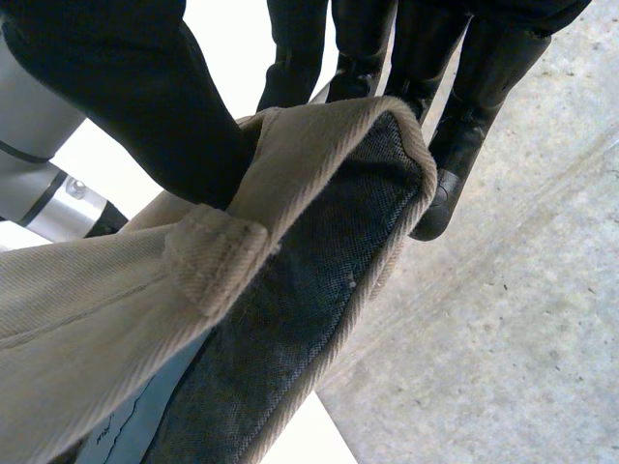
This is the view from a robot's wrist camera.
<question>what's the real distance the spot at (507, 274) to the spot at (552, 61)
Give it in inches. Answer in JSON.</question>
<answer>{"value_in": 16.8}</answer>
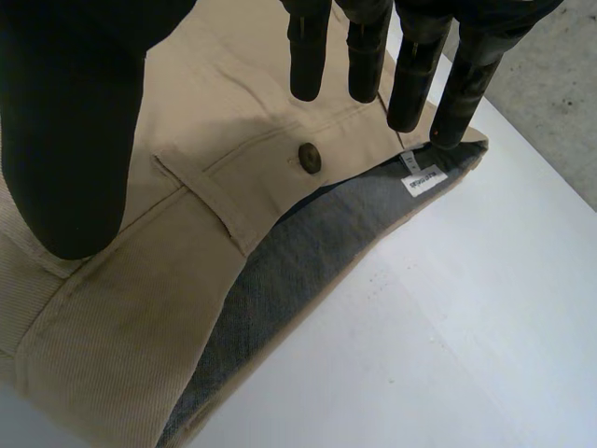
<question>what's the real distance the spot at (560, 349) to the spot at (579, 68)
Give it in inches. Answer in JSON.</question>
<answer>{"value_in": 19.3}</answer>
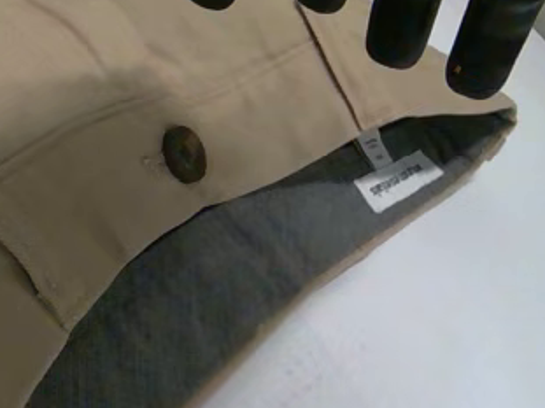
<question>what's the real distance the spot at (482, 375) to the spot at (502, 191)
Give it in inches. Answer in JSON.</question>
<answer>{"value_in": 5.7}</answer>
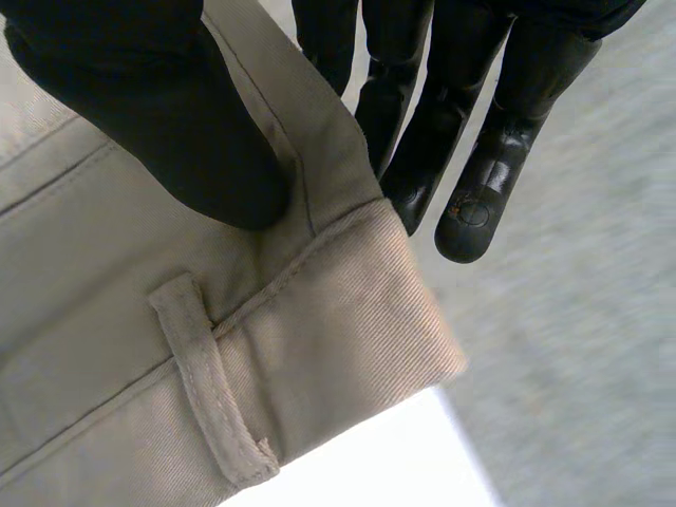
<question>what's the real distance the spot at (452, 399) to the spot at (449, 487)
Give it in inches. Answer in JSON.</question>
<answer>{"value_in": 5.9}</answer>
